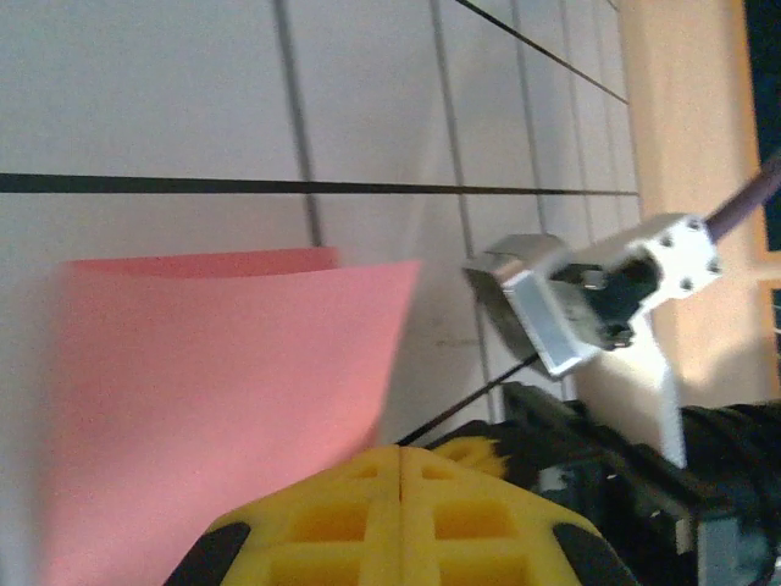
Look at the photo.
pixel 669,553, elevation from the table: 0.092 m.
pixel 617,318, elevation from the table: 0.084 m.
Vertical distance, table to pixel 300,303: 0.000 m.
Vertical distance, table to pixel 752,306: 0.090 m.
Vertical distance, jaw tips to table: 0.059 m.
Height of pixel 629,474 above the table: 0.082 m.
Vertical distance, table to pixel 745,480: 0.107 m.
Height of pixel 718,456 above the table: 0.100 m.
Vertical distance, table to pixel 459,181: 0.000 m.
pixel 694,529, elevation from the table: 0.099 m.
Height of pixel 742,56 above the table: 0.102 m.
